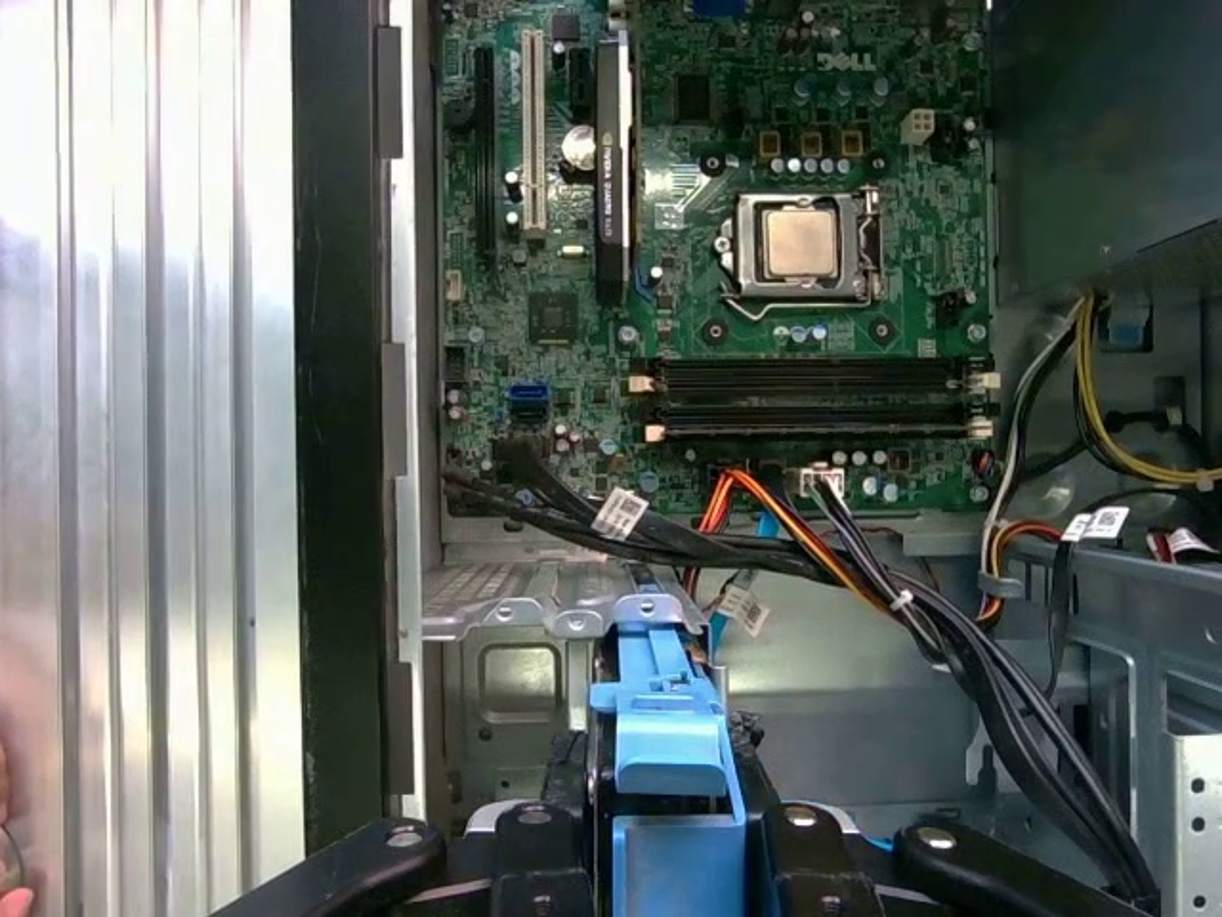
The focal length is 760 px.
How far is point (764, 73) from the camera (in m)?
0.336
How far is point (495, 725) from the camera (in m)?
0.345
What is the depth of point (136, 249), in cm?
34.3
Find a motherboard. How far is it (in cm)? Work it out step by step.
Location: (715, 211)
Endpoints: (443, 256), (990, 256)
Apparent size = 990 - 443 = 547 px
Real size ≈ 24.5 cm
Depth = focal length * real size / apparent size = 760 * 24.5 / 547 = 34.0 cm
